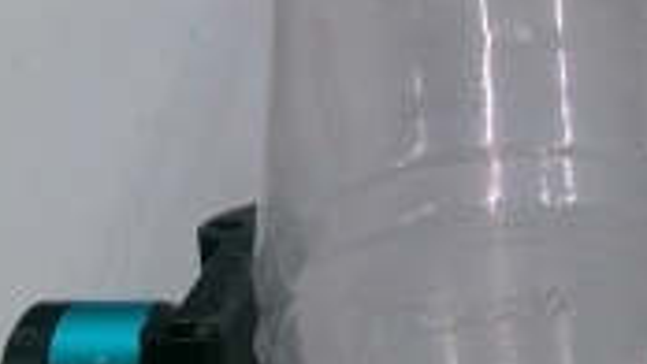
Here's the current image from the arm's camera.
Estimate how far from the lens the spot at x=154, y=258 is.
approximately 324mm
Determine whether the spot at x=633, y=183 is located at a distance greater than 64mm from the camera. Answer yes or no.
yes
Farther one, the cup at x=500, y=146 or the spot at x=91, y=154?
the spot at x=91, y=154
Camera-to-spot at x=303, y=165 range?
approximately 94mm
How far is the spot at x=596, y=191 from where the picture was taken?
approximately 80mm
